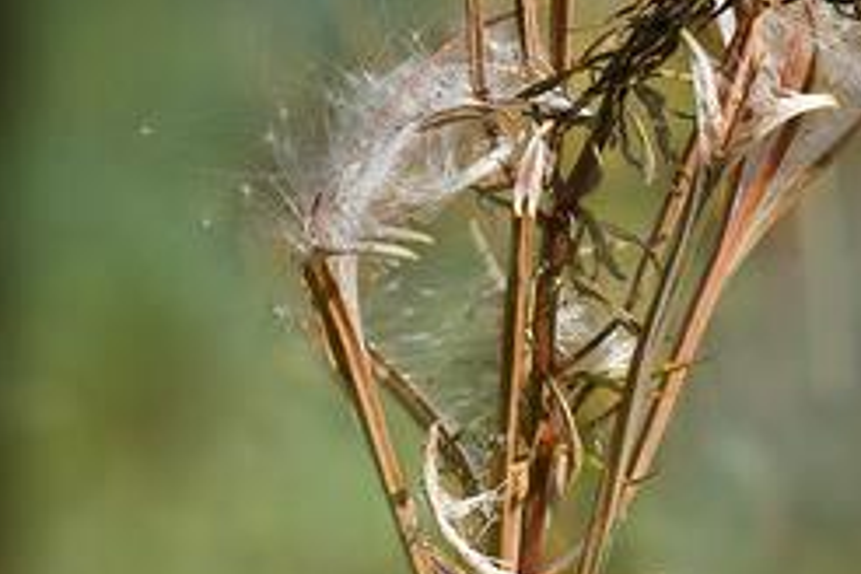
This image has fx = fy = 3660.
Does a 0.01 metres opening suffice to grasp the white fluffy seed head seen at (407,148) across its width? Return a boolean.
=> false
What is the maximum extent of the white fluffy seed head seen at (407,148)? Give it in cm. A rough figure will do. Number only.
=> 4
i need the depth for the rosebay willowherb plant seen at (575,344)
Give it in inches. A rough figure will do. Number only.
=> 18
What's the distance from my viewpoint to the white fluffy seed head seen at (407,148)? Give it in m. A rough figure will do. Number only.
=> 0.46
